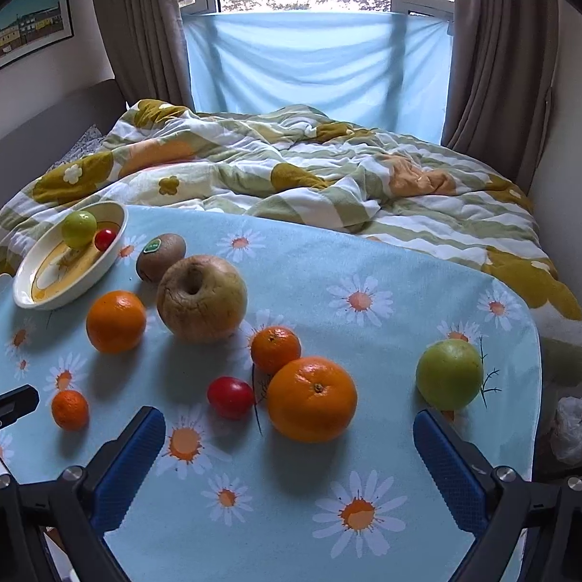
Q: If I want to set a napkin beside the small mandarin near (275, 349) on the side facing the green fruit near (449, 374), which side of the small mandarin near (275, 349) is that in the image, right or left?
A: right
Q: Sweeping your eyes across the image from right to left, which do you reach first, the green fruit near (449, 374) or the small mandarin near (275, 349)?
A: the green fruit
